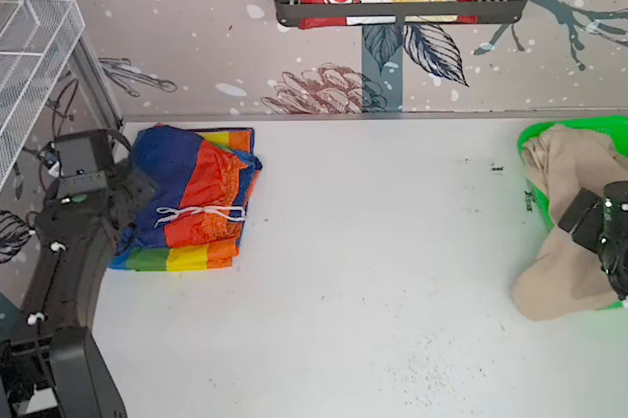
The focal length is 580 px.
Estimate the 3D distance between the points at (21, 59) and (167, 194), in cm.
33.3
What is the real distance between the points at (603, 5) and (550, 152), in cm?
35.1
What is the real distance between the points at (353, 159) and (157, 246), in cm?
40.3
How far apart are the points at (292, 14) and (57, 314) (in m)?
0.62
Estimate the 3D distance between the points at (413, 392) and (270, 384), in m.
0.22
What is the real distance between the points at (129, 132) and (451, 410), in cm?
85.3
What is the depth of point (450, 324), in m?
0.93
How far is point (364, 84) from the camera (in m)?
1.25
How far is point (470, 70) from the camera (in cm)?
122.5
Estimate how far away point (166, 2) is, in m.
1.09
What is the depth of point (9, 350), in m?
0.45
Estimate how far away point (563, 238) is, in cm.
80.8
